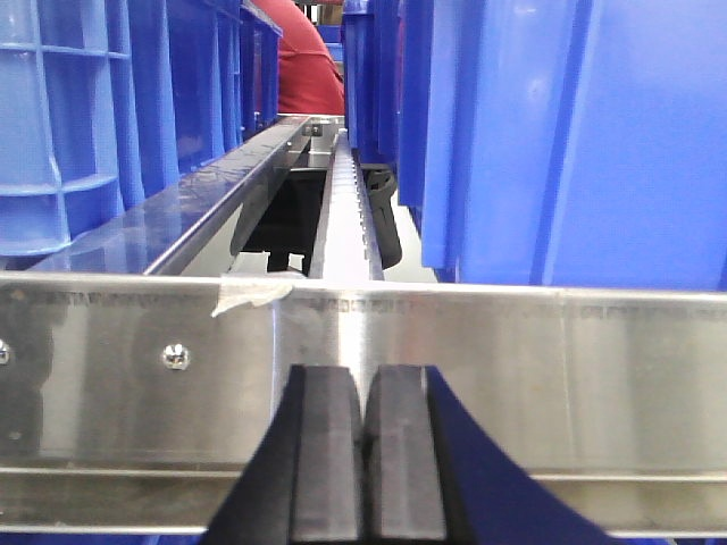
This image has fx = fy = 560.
Looking at the ribbed blue crate at pixel x=67, y=125 and the blue bin wall at pixel x=569, y=137, the camera sits closer to the blue bin wall.
Seen from the camera, point x=142, y=70 lies at a depth of 313 millimeters.
The depth at point x=532, y=277 is 220 millimeters.
Of point x=527, y=224 and point x=84, y=157, the lower depth value goes to point x=527, y=224.
From the lens, point x=98, y=304 is about 196 millimeters away.
From the viewpoint of this photo, point x=164, y=487 is 204 millimeters away.
The direct distance between the ribbed blue crate at pixel x=67, y=125 and point x=98, y=304 works out to 86 millimeters.
